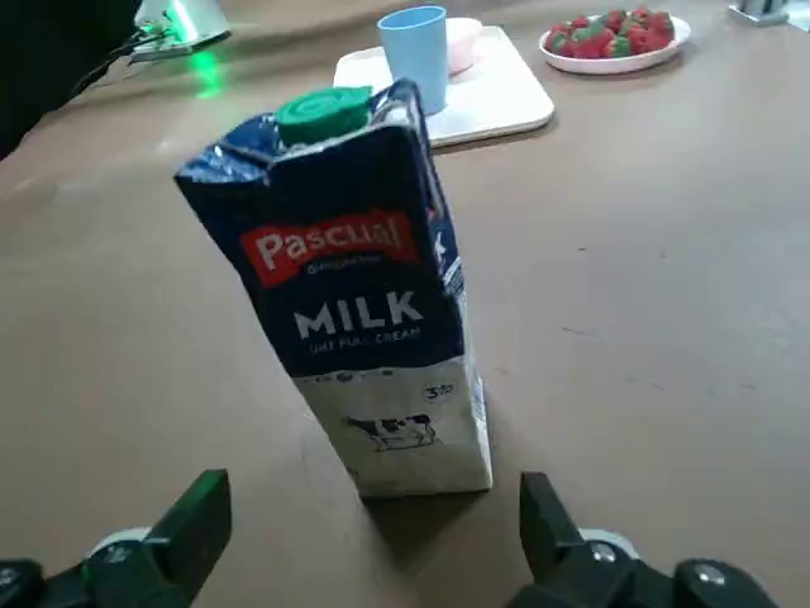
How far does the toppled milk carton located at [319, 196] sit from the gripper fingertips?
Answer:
8.9 centimeters
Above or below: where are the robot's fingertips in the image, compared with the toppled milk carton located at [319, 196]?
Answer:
below
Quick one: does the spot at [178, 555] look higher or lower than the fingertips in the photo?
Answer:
lower
